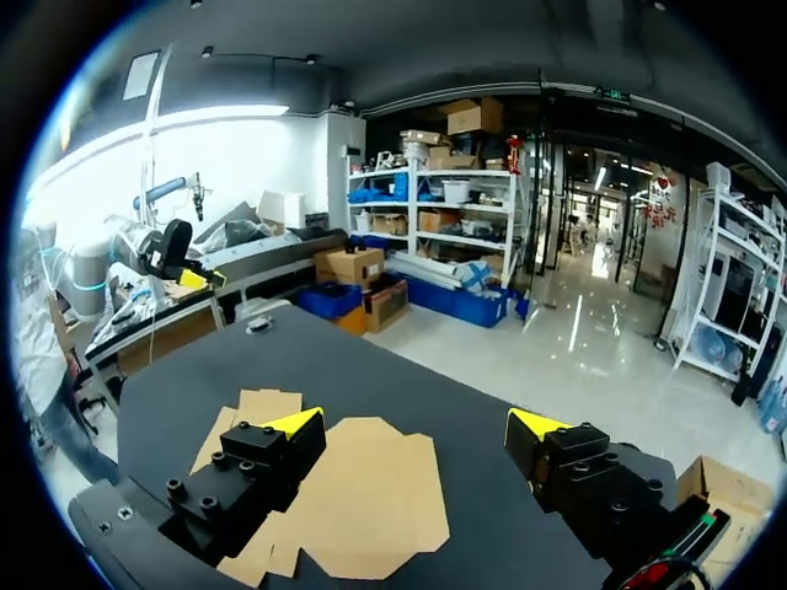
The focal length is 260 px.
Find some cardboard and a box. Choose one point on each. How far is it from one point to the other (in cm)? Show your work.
Cardboard: at (367, 510), depth ≈ 25.9 cm
Box: at (362, 267), depth ≈ 212.3 cm
Difference in the image plane ≈ 74.4 cm
Depth difference = 212.3 - 25.9 = 186.4 cm
Total distance = sqrt(difference in the image plane^2 + depth difference^2) = sqrt(74.4^2 + 186.4^2) = 200.7 cm
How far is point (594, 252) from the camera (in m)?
4.710
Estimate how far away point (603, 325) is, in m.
2.330
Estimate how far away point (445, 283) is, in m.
2.477
